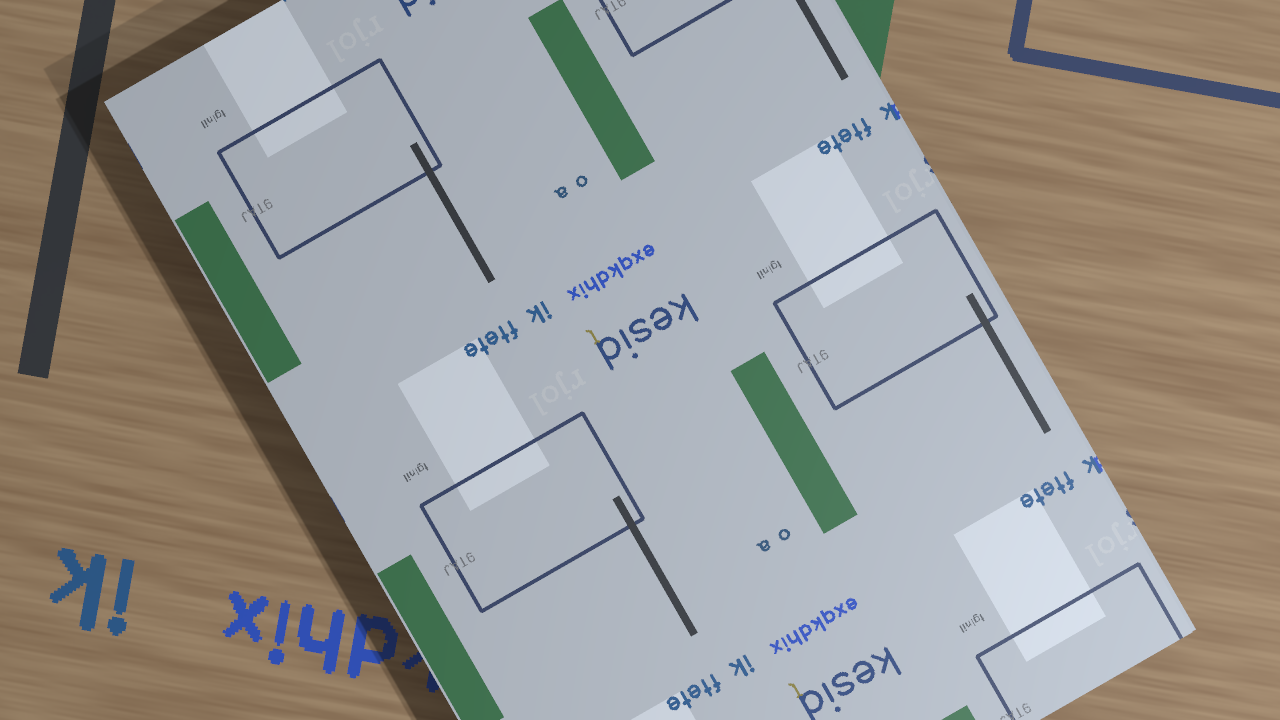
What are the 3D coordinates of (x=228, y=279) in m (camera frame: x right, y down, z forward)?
(-0.091, -0.018, 0.608)

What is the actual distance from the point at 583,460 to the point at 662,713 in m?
0.06

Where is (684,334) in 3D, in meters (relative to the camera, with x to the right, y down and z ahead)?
(0.010, -0.006, 0.608)

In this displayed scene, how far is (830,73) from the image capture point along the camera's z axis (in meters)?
0.61

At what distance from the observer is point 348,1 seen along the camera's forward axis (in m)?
0.61

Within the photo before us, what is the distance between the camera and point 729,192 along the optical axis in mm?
608

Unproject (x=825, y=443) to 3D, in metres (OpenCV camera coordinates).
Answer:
(0.041, 0.018, 0.608)

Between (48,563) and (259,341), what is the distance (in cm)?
7.6

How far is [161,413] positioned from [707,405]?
0.416 ft

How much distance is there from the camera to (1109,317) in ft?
2.08

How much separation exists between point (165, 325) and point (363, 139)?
0.07 meters

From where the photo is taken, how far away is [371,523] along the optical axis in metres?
0.61

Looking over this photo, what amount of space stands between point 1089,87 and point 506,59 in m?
0.14

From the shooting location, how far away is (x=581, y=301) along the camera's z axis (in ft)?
2.00

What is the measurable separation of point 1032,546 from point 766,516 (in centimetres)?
5.9

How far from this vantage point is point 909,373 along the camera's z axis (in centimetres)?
60.8

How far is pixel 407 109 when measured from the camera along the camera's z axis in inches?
23.95

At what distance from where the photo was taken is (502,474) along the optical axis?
1.995 ft
